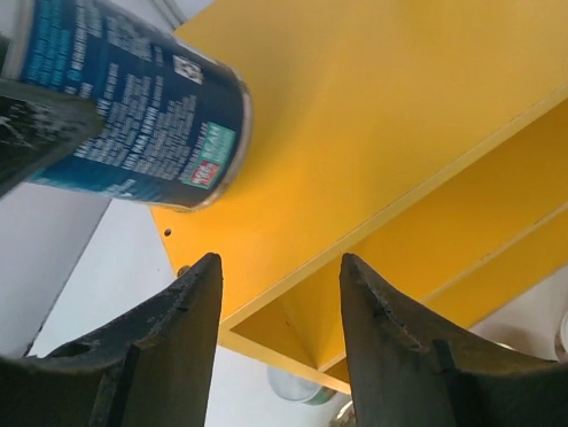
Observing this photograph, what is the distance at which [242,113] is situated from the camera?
0.213 metres

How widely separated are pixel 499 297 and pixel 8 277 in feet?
2.473

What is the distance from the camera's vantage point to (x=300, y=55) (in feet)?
0.935

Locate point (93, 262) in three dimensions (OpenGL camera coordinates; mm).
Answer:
(-330, -84, -774)

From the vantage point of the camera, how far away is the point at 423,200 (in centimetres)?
38.2

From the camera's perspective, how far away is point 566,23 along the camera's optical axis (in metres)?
0.222

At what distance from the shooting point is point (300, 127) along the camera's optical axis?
0.258 metres

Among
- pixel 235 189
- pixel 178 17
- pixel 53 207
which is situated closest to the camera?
pixel 235 189

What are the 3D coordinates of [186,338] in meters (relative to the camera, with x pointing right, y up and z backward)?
(-0.020, -0.026, -0.092)

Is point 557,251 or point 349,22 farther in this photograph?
point 557,251

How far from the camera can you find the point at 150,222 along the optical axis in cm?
76.2

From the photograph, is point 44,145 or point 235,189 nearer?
point 44,145

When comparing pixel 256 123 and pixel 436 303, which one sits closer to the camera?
pixel 256 123

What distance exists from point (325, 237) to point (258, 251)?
0.119 ft

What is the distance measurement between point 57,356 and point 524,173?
0.371 m

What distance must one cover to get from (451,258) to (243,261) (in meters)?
0.193

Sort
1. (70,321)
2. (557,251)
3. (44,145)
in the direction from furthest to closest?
1. (70,321)
2. (557,251)
3. (44,145)

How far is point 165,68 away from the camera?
0.180 m

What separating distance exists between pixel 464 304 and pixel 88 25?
1.560 ft

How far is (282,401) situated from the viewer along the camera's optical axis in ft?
1.781

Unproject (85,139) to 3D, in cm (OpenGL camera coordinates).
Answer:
(-7.0, 2.6, -15.6)

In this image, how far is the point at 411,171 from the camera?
21.9 centimetres
